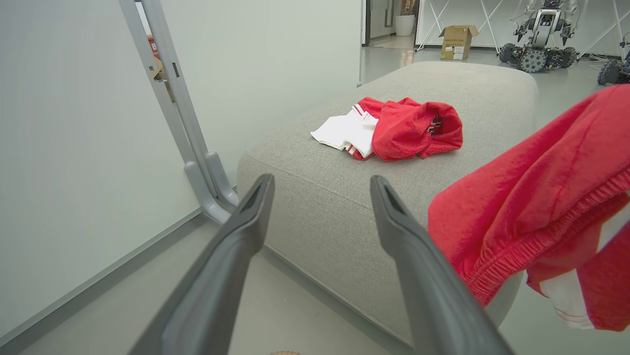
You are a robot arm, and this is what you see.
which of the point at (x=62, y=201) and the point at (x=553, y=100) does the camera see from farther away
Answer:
the point at (x=553, y=100)
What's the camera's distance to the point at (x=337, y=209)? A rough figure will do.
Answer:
about 38 cm
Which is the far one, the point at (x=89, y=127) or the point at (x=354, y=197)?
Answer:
the point at (x=89, y=127)
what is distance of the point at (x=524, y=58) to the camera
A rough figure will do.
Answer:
about 234 cm
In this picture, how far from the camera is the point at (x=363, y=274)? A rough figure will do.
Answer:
about 37 cm
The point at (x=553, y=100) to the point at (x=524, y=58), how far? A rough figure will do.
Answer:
about 95 cm
